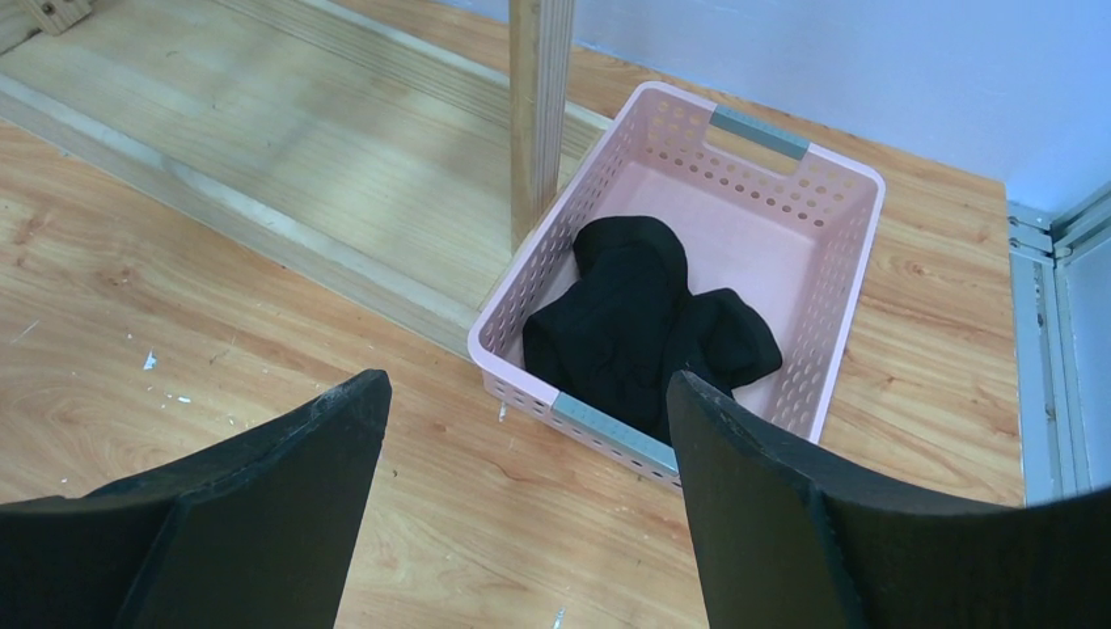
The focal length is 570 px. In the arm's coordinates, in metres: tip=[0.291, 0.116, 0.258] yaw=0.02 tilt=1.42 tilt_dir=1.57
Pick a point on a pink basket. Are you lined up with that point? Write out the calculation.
Pink basket: at (773, 229)
Where the gripper would land if lowered vertically: (507, 544)
Error right in the image: about 0.227 m
Error up in the image: about 0.266 m
Image right, in the arm's axes = (cos(yaw), sin(yaw)) = (cos(0.02), sin(0.02)) = (1.000, 0.020)
Image up, in the arm's axes = (-sin(yaw), cos(yaw)) = (-0.020, 1.000)
Move = error right * image right + error up * image up = 0.227 * (1.000, 0.020) + 0.266 * (-0.020, 1.000) = (0.222, 0.271) m
Target = tip + move = (0.291, 0.116) + (0.222, 0.271) = (0.513, 0.387) m
Length of the move = sqrt(0.222^2 + 0.271^2) = 0.350 m
Lined up (within 0.02 m)? 0.350 >= 0.02, so no
